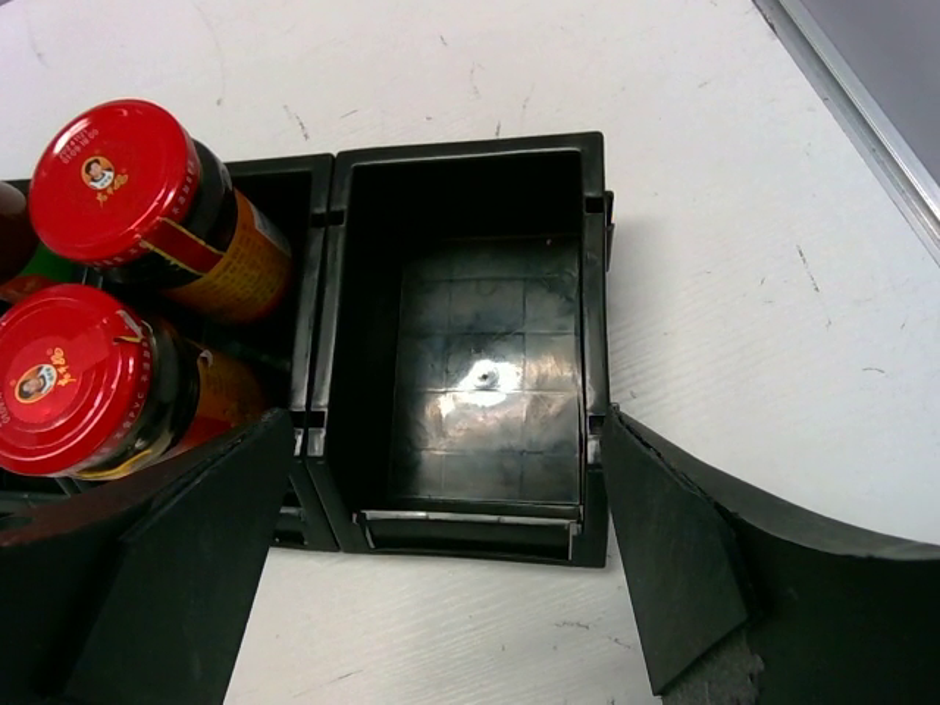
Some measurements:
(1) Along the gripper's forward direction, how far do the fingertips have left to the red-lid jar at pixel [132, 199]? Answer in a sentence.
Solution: To be level with the red-lid jar at pixel [132, 199], the gripper must still advance 9.0 cm.
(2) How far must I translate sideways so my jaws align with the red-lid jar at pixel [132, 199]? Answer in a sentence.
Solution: Seen from the wrist camera, the red-lid jar at pixel [132, 199] is offset from the fingertips by 11.4 cm left.
